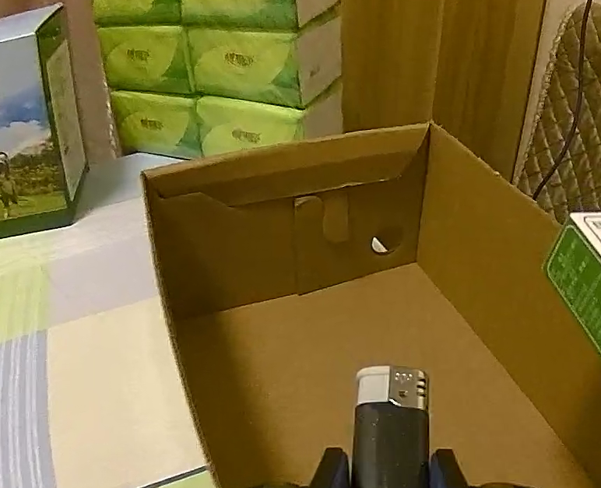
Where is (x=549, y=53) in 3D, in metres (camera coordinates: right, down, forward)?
(0.374, -0.311, 0.823)

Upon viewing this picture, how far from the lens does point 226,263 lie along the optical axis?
42.0 centimetres

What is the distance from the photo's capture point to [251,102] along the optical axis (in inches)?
22.69

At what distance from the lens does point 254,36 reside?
0.528 metres

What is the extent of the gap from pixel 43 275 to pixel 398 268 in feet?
1.034

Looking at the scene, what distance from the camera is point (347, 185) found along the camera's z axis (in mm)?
414

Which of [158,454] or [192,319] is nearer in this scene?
[158,454]

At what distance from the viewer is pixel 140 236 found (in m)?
0.535

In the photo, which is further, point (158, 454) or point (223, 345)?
point (223, 345)

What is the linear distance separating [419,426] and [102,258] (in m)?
0.415

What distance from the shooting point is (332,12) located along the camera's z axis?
55.4cm

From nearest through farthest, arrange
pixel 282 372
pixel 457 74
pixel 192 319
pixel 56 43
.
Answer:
pixel 282 372 < pixel 192 319 < pixel 56 43 < pixel 457 74

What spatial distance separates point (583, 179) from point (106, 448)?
0.693 metres

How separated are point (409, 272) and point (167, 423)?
231 millimetres

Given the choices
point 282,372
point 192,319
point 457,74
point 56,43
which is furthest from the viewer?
point 457,74

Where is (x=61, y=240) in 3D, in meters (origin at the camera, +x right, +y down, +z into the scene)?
(-0.234, -0.010, 0.539)

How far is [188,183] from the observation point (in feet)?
1.232

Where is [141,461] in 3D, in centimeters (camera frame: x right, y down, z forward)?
(-10.2, 13.0, 33.5)

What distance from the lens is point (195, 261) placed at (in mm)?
411

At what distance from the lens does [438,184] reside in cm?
42.2

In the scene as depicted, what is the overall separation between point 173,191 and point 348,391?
0.174 m

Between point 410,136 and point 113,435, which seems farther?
point 410,136

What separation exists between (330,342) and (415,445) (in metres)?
0.263
